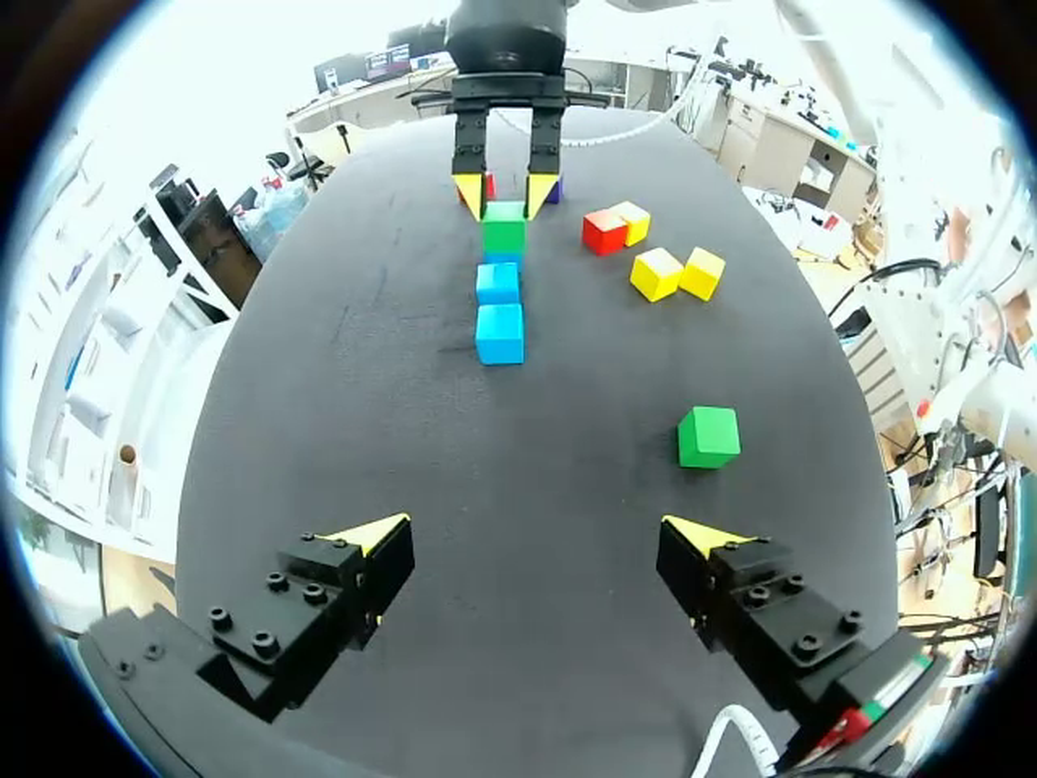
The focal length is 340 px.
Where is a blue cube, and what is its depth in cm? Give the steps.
Position in the image: (498, 323)
Endpoints: (499, 305), (499, 363)
Apparent span = 363 - 305 = 58 px
Physical span ≈ 4.0 cm
Depth = focal length * physical span / apparent span = 340 * 4.0 / 58 = 23.4 cm
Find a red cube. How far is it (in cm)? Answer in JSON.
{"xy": [603, 227], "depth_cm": 27.3}
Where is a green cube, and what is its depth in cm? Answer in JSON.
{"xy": [506, 218], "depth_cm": 21.9}
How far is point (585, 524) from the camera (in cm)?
19.2
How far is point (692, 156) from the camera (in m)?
0.430
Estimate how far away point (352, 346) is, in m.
0.255
